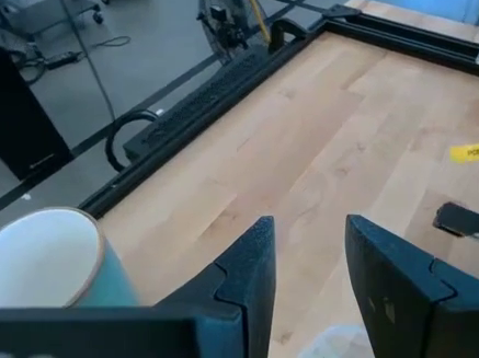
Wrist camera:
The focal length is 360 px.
The sideways correction needed to align the end effector with the white lid near 32,265 is 18.3 cm left.
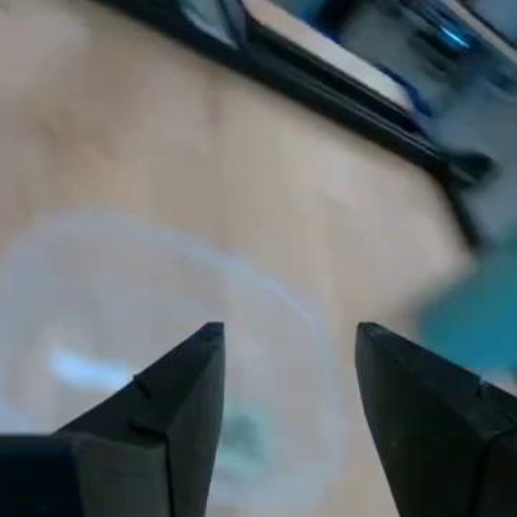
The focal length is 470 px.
The sideways correction needed to align the end effector with the sachet near 81,368 is 8.0 cm left.
